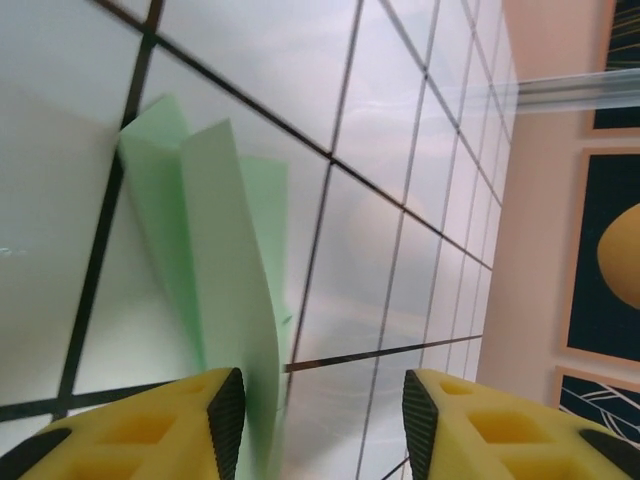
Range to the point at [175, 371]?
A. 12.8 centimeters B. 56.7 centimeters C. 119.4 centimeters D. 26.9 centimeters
A.

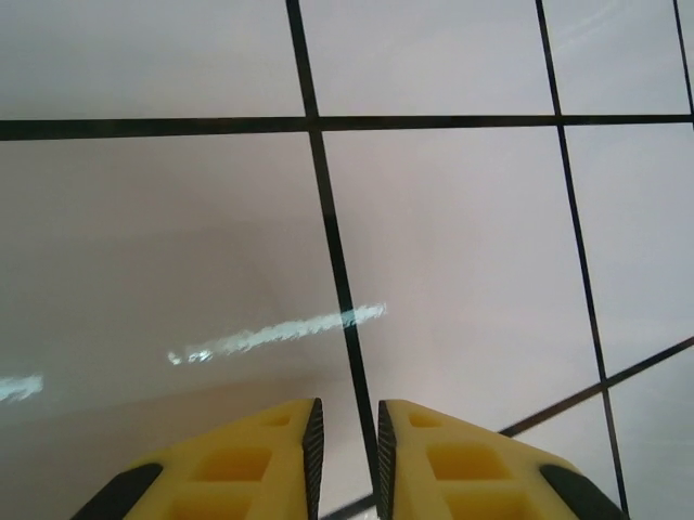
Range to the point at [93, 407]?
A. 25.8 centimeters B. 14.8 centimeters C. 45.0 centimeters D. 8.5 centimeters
D.

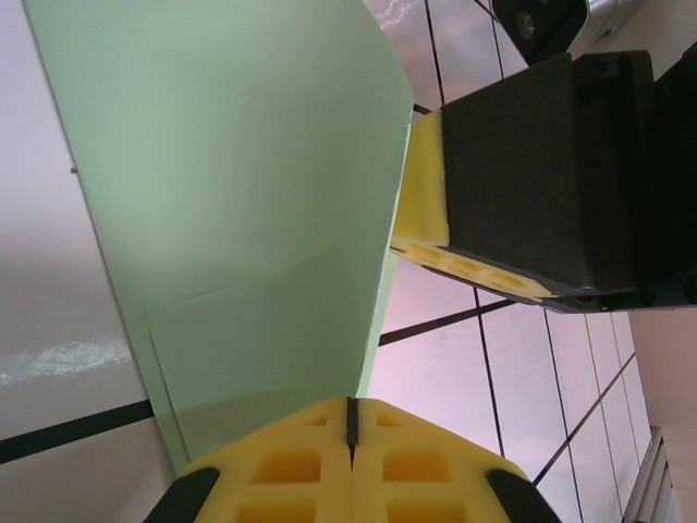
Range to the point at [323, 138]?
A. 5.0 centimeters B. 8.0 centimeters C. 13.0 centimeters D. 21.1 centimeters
C.

